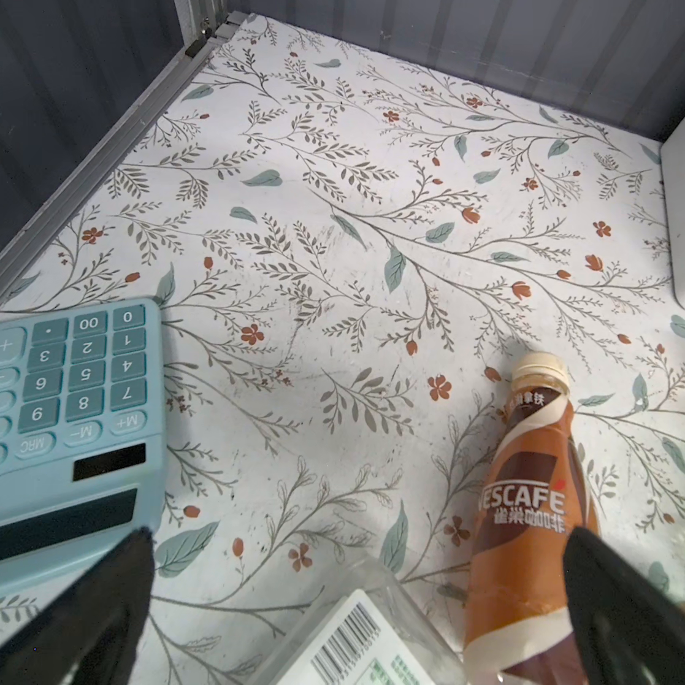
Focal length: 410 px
If a laser dot intended for the pale blue calculator at 22,440 fell on the barcode label at 341,641, would the dot be off to the left or right of where it should be?
Answer: Right
In the camera's view, should the gripper head left or right to get from the pale blue calculator at 22,440 to the barcode label at 341,641?
Answer: Right
Suppose the wrist-camera picture is spun 180 degrees. Of the barcode label at 341,641 or the pale blue calculator at 22,440, which ends up closer to the image's bottom?
Answer: The pale blue calculator
